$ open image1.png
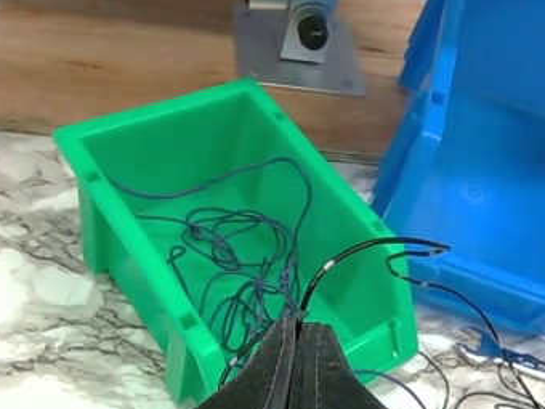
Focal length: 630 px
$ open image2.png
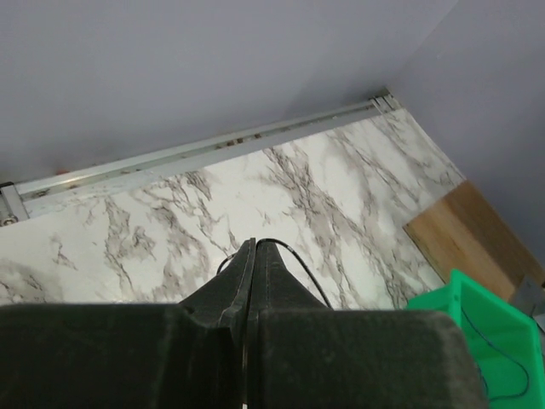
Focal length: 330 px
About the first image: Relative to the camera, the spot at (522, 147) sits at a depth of 49.1cm.
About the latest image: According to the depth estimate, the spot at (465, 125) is 60.3cm from the camera.
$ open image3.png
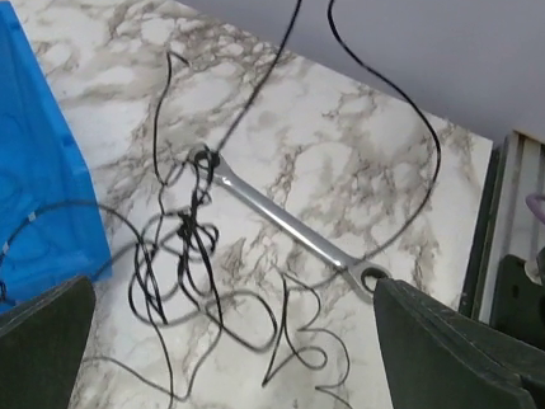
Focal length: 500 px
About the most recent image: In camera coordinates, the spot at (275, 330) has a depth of 41.0cm.
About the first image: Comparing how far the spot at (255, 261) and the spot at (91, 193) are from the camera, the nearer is the spot at (91, 193).
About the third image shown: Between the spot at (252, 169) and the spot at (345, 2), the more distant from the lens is the spot at (345, 2).
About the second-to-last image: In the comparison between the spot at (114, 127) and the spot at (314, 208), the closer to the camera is the spot at (114, 127).
